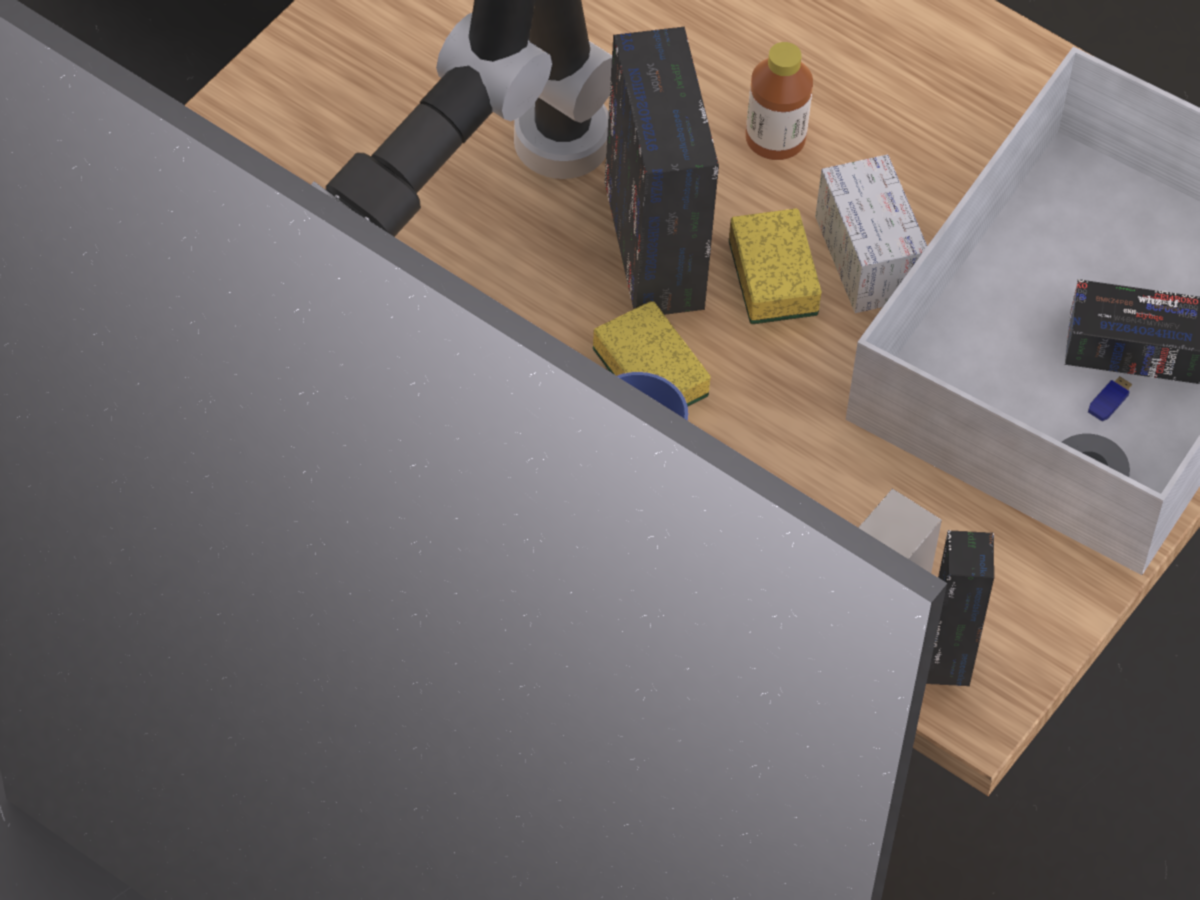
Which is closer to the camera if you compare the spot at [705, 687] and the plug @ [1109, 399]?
The spot at [705, 687]
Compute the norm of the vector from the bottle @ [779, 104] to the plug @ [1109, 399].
0.41 metres
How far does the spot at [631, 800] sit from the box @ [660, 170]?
0.55 metres
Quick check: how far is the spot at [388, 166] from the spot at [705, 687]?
0.61 metres
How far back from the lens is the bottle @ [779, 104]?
3.53 metres
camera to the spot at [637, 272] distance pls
3.44 metres
